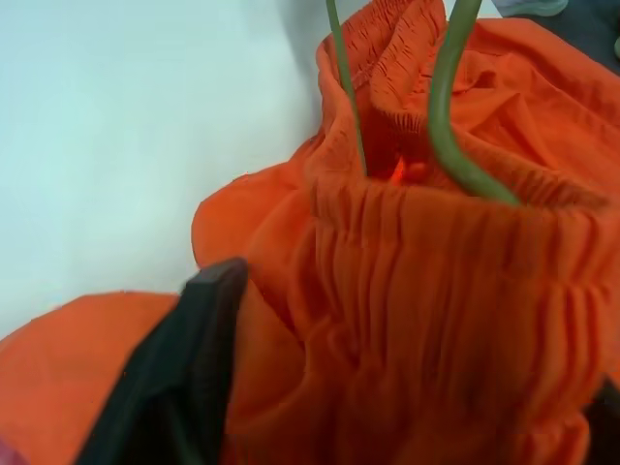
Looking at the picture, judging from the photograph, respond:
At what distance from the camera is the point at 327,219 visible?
6.7cm

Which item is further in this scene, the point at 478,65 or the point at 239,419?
the point at 478,65

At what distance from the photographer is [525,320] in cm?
6.4

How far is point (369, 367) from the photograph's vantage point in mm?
66

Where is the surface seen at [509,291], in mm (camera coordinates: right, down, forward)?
(32, 9, 61)

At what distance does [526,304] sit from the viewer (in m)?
0.064

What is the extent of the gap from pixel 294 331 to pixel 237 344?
0.040 feet

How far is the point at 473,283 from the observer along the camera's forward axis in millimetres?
61

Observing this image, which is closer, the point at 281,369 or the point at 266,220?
the point at 281,369

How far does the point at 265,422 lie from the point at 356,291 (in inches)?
1.25

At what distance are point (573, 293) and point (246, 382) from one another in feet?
0.204

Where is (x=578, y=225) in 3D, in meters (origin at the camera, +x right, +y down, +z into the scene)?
(0.041, -0.001, 0.058)

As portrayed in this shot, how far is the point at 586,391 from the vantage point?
6.1 cm

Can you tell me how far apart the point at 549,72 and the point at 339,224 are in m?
0.166

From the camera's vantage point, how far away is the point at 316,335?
73mm

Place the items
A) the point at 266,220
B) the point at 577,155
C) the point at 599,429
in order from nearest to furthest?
1. the point at 599,429
2. the point at 266,220
3. the point at 577,155

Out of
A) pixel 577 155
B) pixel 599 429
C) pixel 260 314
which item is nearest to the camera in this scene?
pixel 599 429

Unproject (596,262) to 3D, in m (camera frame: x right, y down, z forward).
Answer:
(0.047, 0.005, 0.062)

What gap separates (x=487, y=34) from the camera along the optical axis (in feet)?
0.585

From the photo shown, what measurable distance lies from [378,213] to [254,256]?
52 mm

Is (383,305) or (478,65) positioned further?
(478,65)

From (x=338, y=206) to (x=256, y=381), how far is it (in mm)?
39

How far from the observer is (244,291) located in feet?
0.289
